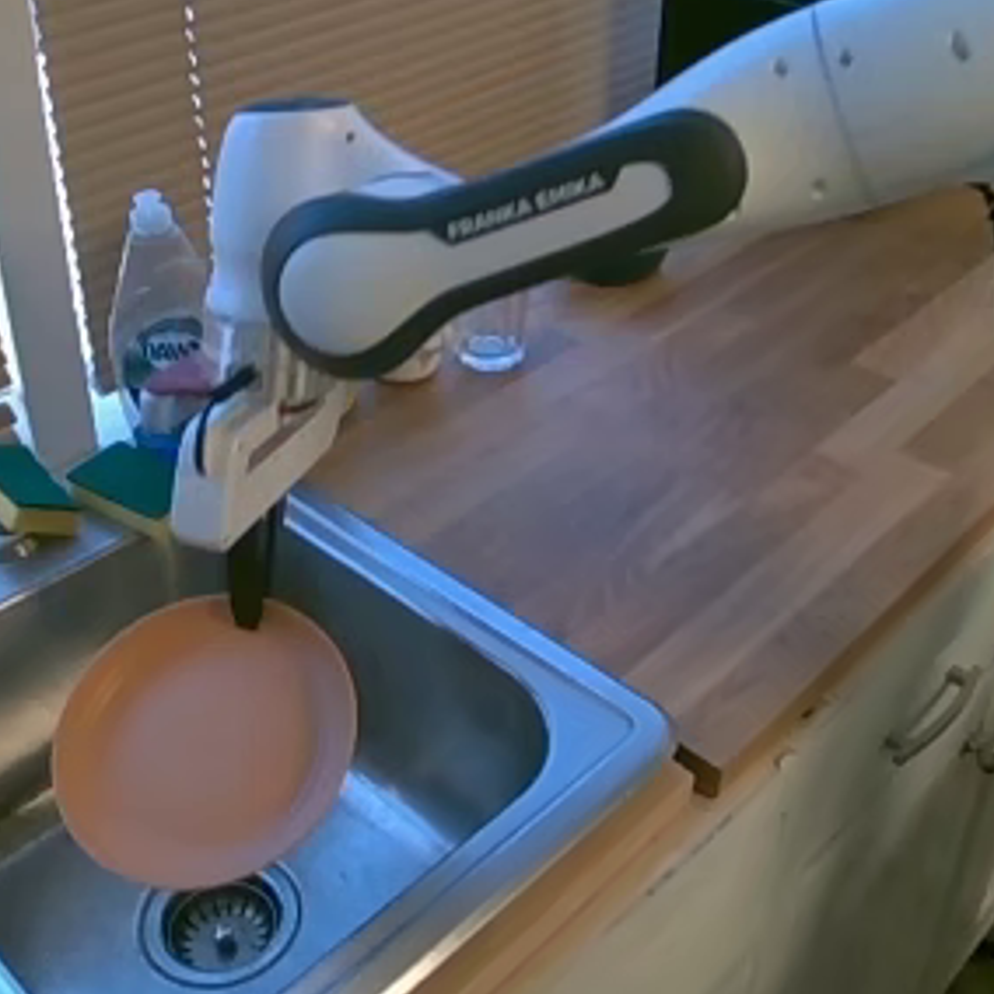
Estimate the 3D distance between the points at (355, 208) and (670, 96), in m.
0.17
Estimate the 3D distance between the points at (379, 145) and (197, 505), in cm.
23.8
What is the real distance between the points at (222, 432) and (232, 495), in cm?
3.9
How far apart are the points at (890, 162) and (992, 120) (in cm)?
5.1
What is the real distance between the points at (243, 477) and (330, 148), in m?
0.20
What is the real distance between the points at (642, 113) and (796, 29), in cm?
9.0
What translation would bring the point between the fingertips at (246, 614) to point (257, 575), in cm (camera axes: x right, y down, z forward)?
1.0, -3.0, -2.6
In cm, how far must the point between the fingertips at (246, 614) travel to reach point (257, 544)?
6.6
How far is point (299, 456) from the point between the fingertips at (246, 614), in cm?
11.6
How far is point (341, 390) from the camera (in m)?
0.99
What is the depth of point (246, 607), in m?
0.94
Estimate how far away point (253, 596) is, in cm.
93.9
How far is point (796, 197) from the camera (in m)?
0.72
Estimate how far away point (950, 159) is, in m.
0.71
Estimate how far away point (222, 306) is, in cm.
86.0
